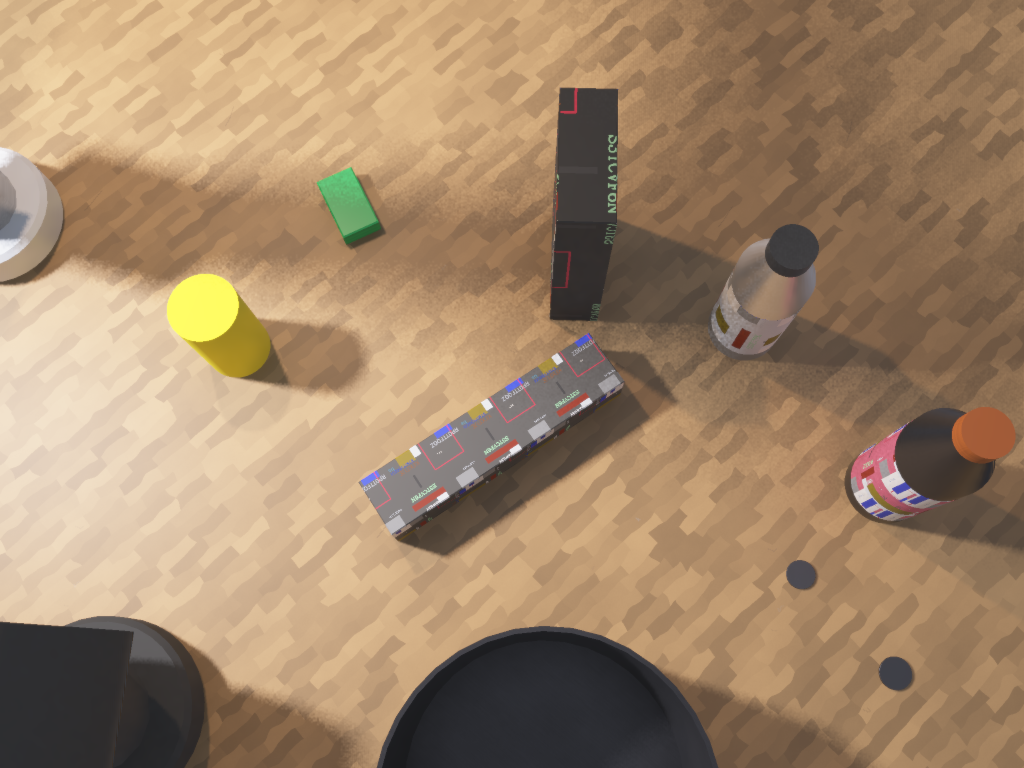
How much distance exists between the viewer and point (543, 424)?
0.706 m

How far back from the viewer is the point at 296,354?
2.503 feet

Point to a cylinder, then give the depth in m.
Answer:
[218,325], 0.676 m

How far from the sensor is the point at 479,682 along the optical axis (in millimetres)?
693

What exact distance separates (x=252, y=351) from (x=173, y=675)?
0.229m

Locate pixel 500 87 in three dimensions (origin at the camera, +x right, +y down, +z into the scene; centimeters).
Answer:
(-0.9, -24.2, 82.2)

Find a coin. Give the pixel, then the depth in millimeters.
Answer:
[800,574], 712 millimeters

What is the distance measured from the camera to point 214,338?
67.4 cm

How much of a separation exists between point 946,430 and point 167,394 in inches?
21.25

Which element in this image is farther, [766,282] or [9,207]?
[9,207]

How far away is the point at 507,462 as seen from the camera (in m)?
0.711

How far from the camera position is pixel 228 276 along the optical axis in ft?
2.562

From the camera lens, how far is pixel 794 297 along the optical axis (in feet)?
2.114

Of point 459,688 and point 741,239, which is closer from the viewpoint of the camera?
point 459,688

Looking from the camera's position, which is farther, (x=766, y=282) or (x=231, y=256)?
(x=231, y=256)

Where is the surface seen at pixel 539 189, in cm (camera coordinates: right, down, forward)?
(2.2, -15.4, 79.7)

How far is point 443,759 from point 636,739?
0.431 feet

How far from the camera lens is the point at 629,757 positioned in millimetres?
679

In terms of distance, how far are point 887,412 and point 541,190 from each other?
0.313 m
